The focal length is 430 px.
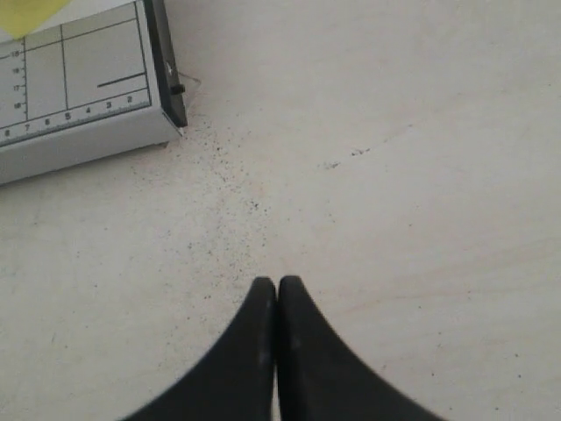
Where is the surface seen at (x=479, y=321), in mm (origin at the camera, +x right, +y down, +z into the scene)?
(85, 55, 186)

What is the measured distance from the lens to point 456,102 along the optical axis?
0.216 metres

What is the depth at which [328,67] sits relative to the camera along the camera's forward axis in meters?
0.232

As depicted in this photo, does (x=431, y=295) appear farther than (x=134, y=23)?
No

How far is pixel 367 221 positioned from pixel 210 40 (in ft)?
0.447

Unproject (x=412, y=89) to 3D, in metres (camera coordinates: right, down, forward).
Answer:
(0.068, -0.052, 0.222)

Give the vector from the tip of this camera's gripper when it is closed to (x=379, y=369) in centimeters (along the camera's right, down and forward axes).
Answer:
(4.4, 4.4, 6.6)

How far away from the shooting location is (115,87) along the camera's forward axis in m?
0.203

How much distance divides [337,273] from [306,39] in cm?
12.8

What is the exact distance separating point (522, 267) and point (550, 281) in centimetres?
1.2

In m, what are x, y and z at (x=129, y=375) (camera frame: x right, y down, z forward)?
(-0.069, 0.084, 0.200)

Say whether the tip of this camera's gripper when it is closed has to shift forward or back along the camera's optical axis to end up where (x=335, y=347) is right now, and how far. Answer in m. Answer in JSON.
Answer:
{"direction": "back", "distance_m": 0.038}

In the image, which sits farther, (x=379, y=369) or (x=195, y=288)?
(x=195, y=288)

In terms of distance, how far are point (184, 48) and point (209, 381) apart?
21.7 centimetres

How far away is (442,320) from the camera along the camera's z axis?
18.8 cm

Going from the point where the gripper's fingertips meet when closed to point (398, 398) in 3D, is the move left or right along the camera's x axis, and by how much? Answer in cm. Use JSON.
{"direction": "right", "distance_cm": 1.8}

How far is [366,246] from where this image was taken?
202mm

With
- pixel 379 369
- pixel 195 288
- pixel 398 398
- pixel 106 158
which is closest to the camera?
pixel 398 398

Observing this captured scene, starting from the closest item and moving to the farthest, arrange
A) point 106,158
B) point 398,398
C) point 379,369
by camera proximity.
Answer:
point 398,398 < point 379,369 < point 106,158

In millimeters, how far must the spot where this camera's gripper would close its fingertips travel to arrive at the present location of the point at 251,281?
86

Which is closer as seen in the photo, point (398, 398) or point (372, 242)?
point (398, 398)

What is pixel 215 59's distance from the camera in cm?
24.5

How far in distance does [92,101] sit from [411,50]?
0.162 meters

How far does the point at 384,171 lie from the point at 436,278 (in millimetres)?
55

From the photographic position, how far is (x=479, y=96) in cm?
21.5

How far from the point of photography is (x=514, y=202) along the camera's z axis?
0.198 metres

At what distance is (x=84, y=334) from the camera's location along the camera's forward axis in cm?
20.9
